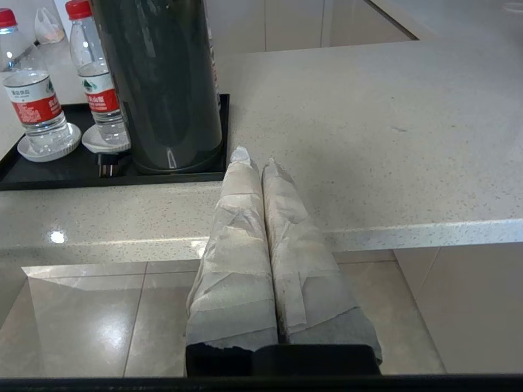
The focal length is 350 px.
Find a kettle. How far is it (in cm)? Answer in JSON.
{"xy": [162, 81], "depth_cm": 40.4}
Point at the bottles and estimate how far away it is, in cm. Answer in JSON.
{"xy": [26, 91], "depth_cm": 48.9}
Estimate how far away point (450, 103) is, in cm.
57.8
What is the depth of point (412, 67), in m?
0.696
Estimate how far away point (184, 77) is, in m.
0.408
